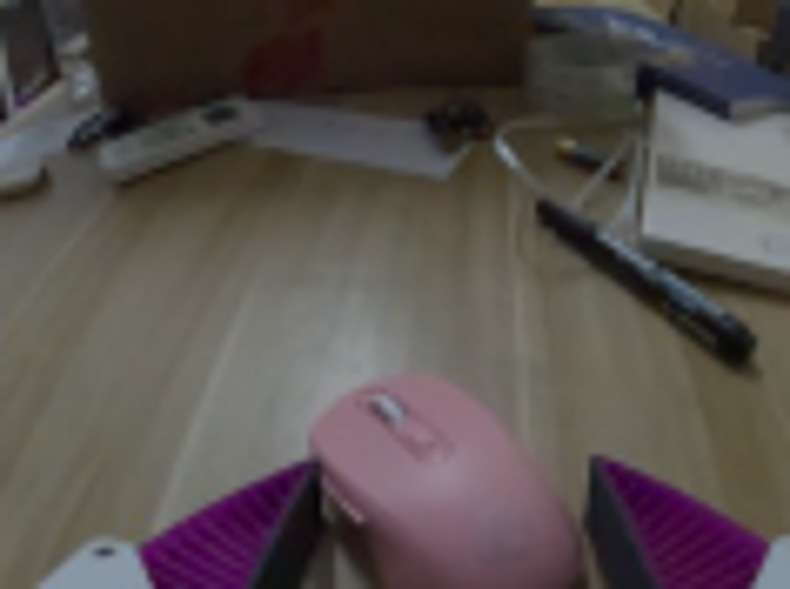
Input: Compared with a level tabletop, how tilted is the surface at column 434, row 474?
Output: 10°
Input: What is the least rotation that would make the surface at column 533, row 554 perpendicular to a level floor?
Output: 61°
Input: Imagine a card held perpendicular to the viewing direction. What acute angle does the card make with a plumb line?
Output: 41°
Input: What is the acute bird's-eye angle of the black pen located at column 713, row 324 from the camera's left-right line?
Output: 59°
